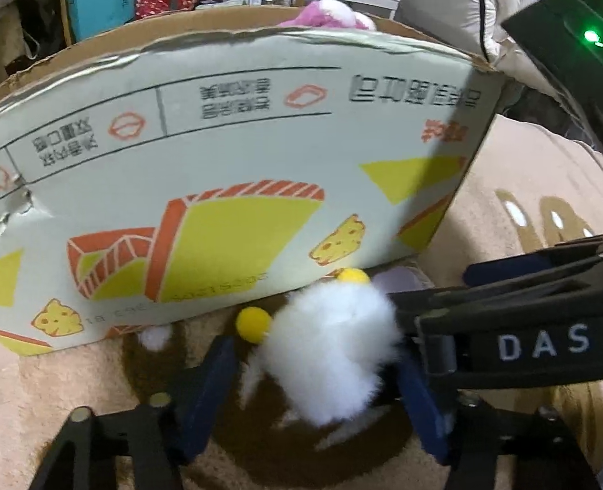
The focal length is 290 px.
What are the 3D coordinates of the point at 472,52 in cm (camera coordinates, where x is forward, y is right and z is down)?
(57.0, 45.1, -53.5)

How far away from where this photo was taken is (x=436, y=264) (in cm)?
17.1

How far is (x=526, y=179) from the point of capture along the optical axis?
261 millimetres

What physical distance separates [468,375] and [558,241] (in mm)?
258

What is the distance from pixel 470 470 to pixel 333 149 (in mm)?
93

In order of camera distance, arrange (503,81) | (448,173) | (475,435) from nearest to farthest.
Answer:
(475,435), (503,81), (448,173)

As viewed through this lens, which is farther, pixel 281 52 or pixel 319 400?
pixel 319 400

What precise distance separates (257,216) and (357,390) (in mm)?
68

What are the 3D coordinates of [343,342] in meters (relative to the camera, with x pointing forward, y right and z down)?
(0.097, 0.014, 0.033)

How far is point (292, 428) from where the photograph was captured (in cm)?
10.9

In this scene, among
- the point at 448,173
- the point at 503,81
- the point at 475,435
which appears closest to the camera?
the point at 475,435

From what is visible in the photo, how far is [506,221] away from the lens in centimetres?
20.7

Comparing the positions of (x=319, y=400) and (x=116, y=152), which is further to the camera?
(x=319, y=400)

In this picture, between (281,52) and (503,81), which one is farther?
(503,81)

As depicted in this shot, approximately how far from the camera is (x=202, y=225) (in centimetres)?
8.7

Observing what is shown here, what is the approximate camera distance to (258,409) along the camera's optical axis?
112mm

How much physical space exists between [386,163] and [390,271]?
0.073 metres

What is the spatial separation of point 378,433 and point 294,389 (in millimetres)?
52

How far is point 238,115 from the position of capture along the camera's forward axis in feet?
0.210

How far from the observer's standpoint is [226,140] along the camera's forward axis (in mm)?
68

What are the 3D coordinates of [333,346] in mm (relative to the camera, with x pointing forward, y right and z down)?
(96, 11, 35)

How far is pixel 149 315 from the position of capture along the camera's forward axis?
0.362 ft

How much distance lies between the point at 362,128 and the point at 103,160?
70mm
